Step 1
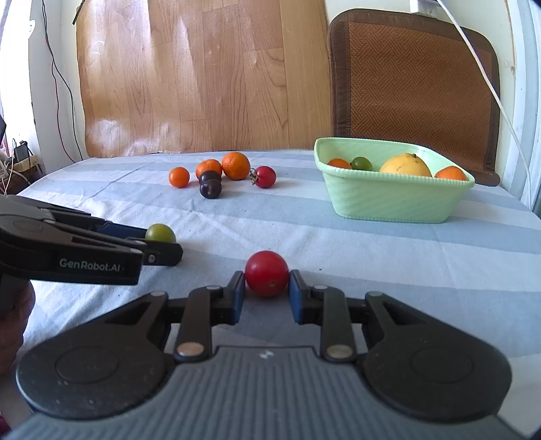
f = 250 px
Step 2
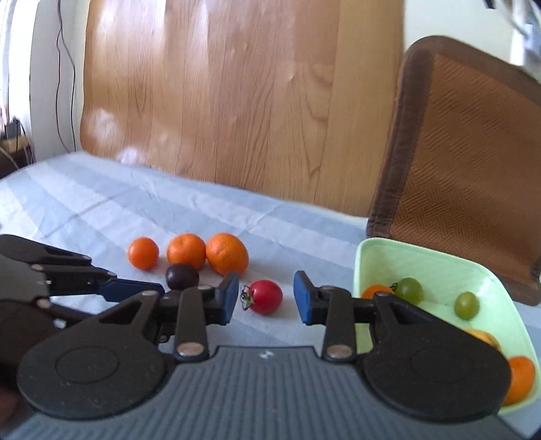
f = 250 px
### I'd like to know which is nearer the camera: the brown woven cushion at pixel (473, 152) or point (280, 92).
The brown woven cushion at pixel (473, 152)

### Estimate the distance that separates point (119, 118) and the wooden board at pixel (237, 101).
33.0 cm

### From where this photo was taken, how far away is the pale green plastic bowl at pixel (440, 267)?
20.6 cm

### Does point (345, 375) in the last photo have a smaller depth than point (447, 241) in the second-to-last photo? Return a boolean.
True

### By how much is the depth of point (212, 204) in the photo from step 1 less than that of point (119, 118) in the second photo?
21.7 cm

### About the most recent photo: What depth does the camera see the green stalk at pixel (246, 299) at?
18.9 cm

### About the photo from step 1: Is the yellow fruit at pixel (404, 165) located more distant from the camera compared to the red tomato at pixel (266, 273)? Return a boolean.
True

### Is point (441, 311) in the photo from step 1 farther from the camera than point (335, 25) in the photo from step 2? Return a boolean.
False

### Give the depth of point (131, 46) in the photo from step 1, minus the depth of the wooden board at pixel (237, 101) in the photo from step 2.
11.2 cm

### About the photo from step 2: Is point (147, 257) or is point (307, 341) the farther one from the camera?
Point (147, 257)

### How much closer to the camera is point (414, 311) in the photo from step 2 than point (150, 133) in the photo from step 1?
53.4 cm

